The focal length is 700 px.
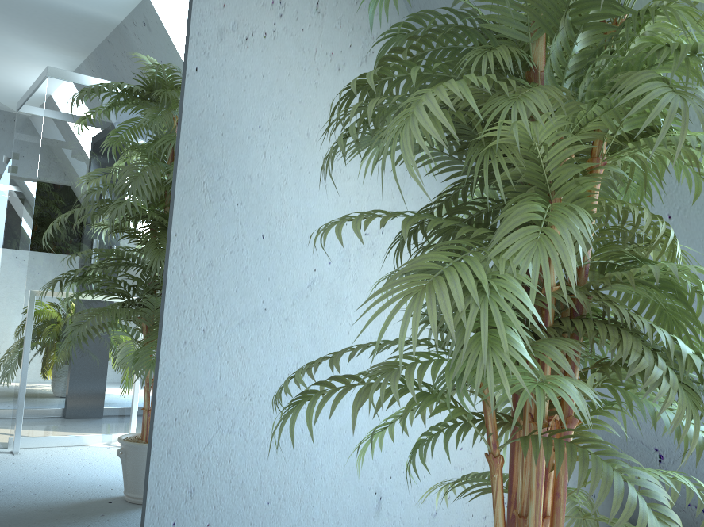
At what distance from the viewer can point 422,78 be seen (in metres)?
1.33

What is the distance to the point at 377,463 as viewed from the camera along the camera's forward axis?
7.90ft

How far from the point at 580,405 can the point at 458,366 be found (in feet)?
0.65

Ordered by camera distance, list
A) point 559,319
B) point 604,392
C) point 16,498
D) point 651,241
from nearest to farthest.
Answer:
point 559,319, point 651,241, point 16,498, point 604,392

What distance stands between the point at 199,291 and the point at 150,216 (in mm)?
255

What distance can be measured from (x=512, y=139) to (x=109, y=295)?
4.11 feet

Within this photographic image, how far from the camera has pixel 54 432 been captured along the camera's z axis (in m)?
1.85

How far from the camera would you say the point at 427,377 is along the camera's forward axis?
2.54 m

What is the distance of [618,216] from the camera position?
1470 mm

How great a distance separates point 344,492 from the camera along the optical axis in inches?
91.7

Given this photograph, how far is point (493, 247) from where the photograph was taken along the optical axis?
109 cm

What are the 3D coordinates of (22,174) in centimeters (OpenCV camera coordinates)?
(-84, -23, 182)

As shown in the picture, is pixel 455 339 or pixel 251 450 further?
pixel 251 450

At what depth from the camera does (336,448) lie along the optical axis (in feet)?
7.60

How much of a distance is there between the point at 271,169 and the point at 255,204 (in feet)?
0.41

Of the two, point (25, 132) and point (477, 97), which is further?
point (25, 132)

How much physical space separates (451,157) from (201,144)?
920 millimetres

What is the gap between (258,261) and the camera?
2170mm

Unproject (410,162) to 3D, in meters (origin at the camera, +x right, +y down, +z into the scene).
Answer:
(0.08, -0.14, 0.94)

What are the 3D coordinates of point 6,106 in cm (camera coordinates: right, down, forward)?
(-88, -40, 180)

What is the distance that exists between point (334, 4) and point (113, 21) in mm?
738

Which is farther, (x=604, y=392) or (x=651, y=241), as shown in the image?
(x=604, y=392)

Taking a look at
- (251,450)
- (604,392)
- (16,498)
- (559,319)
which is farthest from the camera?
(604,392)
